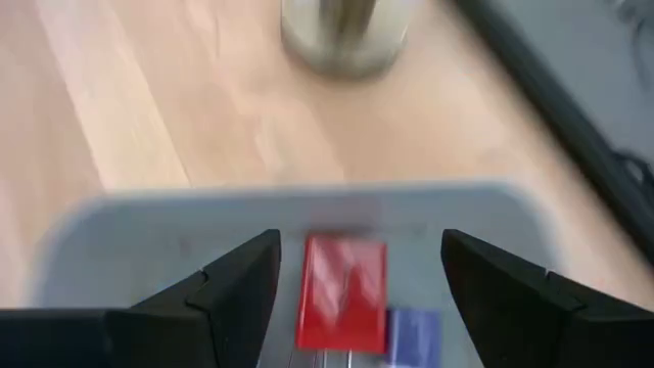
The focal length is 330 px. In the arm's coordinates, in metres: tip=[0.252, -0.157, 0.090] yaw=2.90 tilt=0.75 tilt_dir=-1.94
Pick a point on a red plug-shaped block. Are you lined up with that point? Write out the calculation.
Red plug-shaped block: at (341, 313)
Spot straight below the gripper: (337, 268)
Offset right in the image ≈ 0.002 m
Offset up in the image ≈ -0.019 m
Image right, in the arm's axes = (cos(yaw), sin(yaw)) = (cos(2.90), sin(2.90)) = (-0.971, 0.239)
Image up, in the arm's axes = (-sin(yaw), cos(yaw)) = (-0.239, -0.971)
Move = offset right × image right + offset up × image up = 0.002 × (-0.971, 0.239) + (-0.019) × (-0.239, -0.971) = (0.003, 0.019) m
New position = tip + move = (0.252, -0.157) + (0.003, 0.019) = (0.255, -0.138) m
Length of the move = √(0.003² + 0.019²) = 0.019 m
Lined up (within 0.02 m)? 0.019 < 0.02, so yes
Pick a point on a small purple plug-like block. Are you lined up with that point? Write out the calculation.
Small purple plug-like block: at (414, 325)
Spot straight below the gripper: (337, 268)
Offset right in the image ≈ 0.042 m
Offset up in the image ≈ -0.025 m
Image right, in the arm's axes = (cos(yaw), sin(yaw)) = (cos(2.90), sin(2.90)) = (-0.971, 0.239)
Image up, in the arm's axes = (-sin(yaw), cos(yaw)) = (-0.239, -0.971)
Move = offset right × image right + offset up × image up = 0.042 × (-0.971, 0.239) + (-0.025) × (-0.239, -0.971) = (-0.035, 0.034) m
New position = tip + move = (0.252, -0.157) + (-0.035, 0.034) = (0.217, -0.123) m
Length of the move = √((-0.035)² + 0.034²) = 0.049 m
Lined up (within 0.02 m)? 0.049 ≥ 0.02, so no
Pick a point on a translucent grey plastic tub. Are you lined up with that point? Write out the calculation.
Translucent grey plastic tub: at (133, 243)
Spot straight below the gripper: (337, 268)
Offset right in the image ≈ -0.113 m
Offset up in the image ≈ 0.017 m
Image right, in the arm's axes = (cos(yaw), sin(yaw)) = (cos(2.90), sin(2.90)) = (-0.971, 0.239)
Image up, in the arm's axes = (-sin(yaw), cos(yaw)) = (-0.239, -0.971)
Move = offset right × image right + offset up × image up = -0.113 × (-0.971, 0.239) + 0.017 × (-0.239, -0.971) = (0.106, -0.044) m
New position = tip + move = (0.252, -0.157) + (0.106, -0.044) = (0.358, -0.201) m
Length of the move = √(0.106² + (-0.044)²) = 0.115 m
Lined up (within 0.02 m)? 0.115 ≥ 0.02, so no
